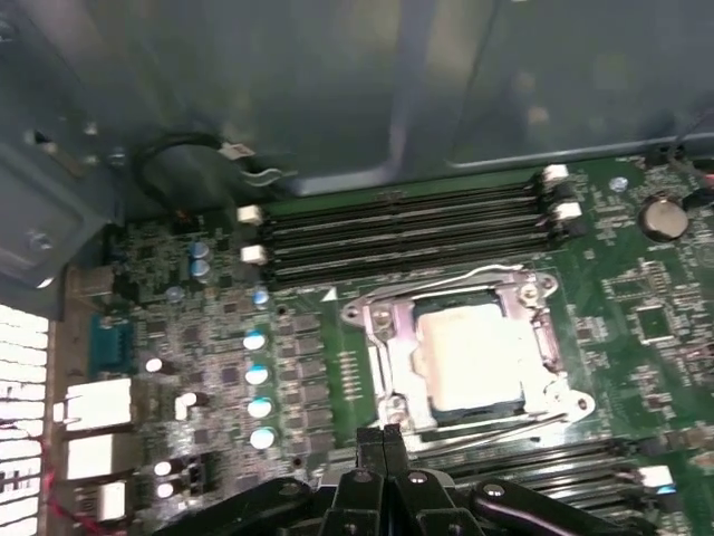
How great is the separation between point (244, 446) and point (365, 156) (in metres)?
0.139

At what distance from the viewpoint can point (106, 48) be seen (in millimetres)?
129

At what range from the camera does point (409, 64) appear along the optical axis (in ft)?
0.503

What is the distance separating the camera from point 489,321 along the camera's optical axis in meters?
0.198

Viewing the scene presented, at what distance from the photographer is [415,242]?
0.705 feet

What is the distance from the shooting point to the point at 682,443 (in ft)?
0.622

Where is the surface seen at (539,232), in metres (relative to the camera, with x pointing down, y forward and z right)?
(-0.019, 0.216, 0.091)

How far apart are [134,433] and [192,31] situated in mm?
152

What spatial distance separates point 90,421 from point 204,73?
0.434 feet

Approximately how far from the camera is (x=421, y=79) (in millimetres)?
161

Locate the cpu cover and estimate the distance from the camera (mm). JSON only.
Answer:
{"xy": [539, 334], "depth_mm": 198}

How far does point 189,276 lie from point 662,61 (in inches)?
8.64

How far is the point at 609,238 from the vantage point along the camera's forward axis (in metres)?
0.219

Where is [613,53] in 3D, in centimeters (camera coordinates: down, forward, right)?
(-8.1, 16.1, 9.5)

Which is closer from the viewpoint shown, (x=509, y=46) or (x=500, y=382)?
(x=509, y=46)

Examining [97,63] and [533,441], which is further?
[533,441]

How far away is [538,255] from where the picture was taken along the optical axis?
0.215 metres

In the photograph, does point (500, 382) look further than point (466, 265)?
No
